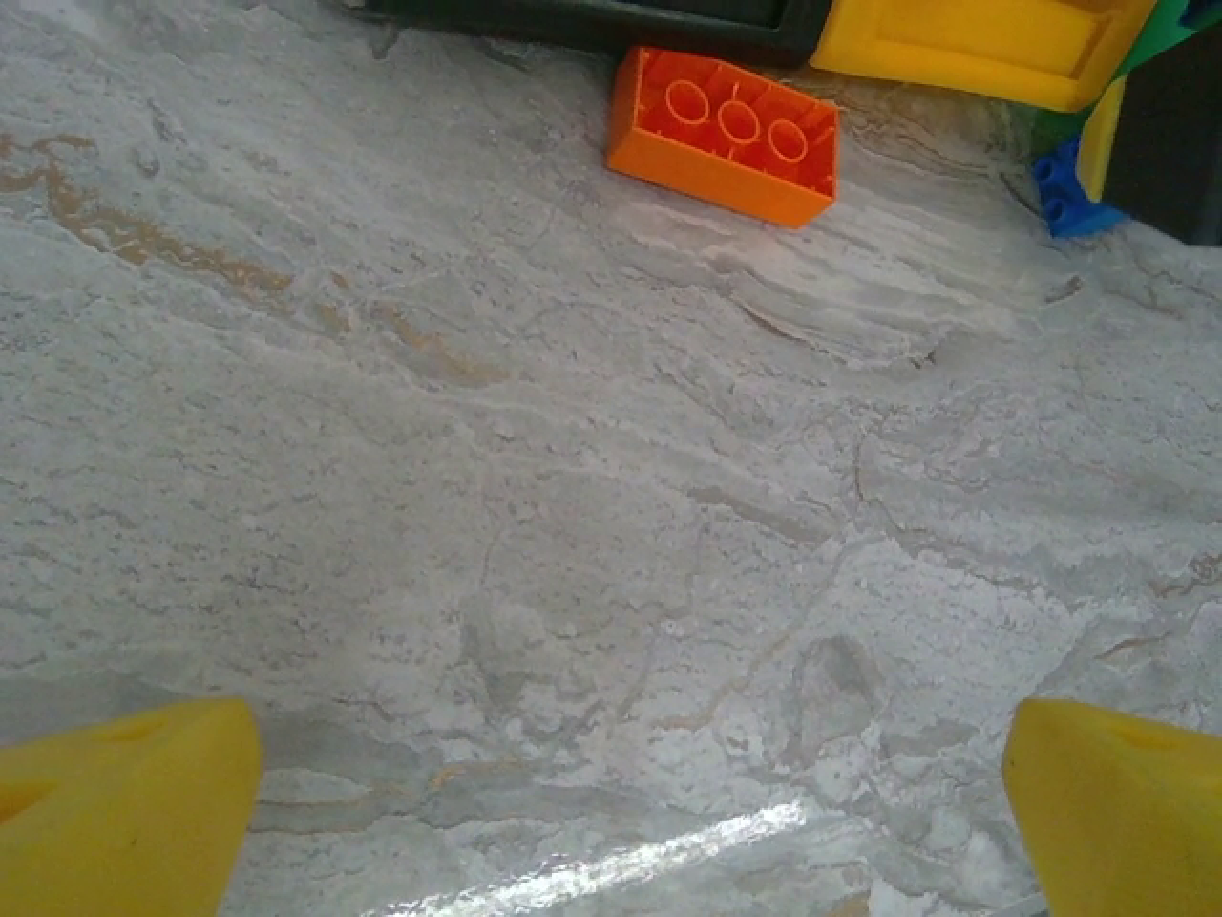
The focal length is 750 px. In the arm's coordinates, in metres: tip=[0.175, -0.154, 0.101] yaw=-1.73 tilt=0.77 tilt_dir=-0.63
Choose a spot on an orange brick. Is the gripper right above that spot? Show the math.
Orange brick: at (726, 134)
Where the gripper would land: (476, 689)
Gap right in the picture ≈ 0.057 m
Gap up in the picture ≈ 0.144 m
Picture right, in the arm's axes = (cos(yaw), sin(yaw)) = (cos(-1.73), sin(-1.73)) = (-0.159, -0.987)
Picture up, in the arm's axes = (-sin(yaw), cos(yaw)) = (0.987, -0.159)
Move = gap right · picture right + gap up · picture up = 0.057 · (-0.159, -0.987) + 0.144 · (0.987, -0.159) = (0.133, -0.079) m
Goal = tip + move = (0.175, -0.154) + (0.133, -0.079) = (0.308, -0.233) m
Length of the move = √(0.133² + (-0.079)²) = 0.155 m
Lined up (within 0.02 m)? 0.155 ≥ 0.02, so no
